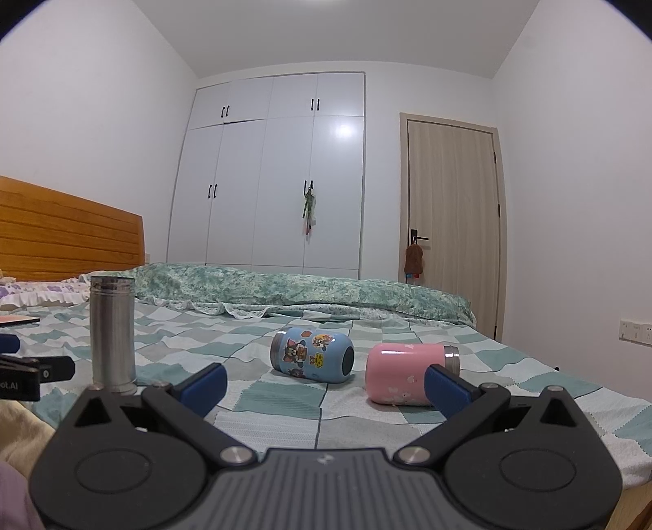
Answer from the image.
Q: Is the blue cartoon cup at (312, 354) over 0.03 m across?
(1) No
(2) Yes
A: (2)
Q: Tell me the move, in the camera's own directions (left/right, up/down, forward/back), that brings the blue cartoon cup at (312, 354) to where the pink cup at (409, 379) is.
(1) 0.119 m right, 0.013 m down and 0.093 m back
(2) 0.119 m left, 0.013 m down and 0.093 m back
A: (1)
